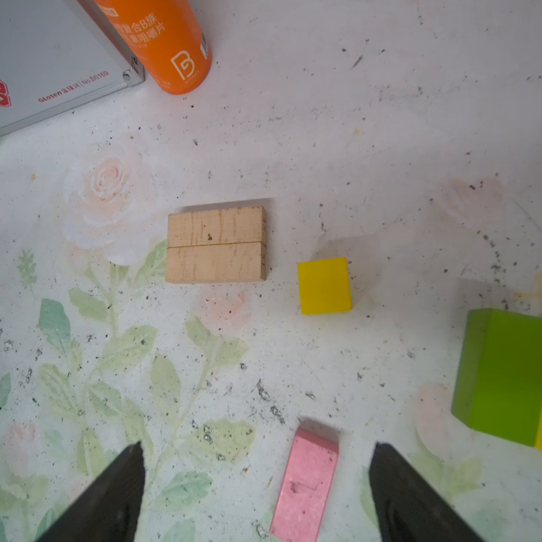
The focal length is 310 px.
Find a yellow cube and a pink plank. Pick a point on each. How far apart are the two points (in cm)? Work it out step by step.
Yellow cube: at (325, 292), depth ≈ 18.4 cm
Pink plank: at (313, 458), depth ≈ 19.1 cm
Difference across the image ≈ 9.7 cm
Depth difference = 19.1 - 18.4 = 0.7 cm
Straight-line distance = sqrt(difference across the image^2 + depth difference^2) = sqrt(9.7^2 + 0.7^2) = 9.7 cm
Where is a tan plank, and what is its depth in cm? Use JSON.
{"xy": [231, 261], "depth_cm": 21.8}
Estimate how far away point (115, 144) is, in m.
0.275
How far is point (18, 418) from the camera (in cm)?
27.3
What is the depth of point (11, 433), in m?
0.273
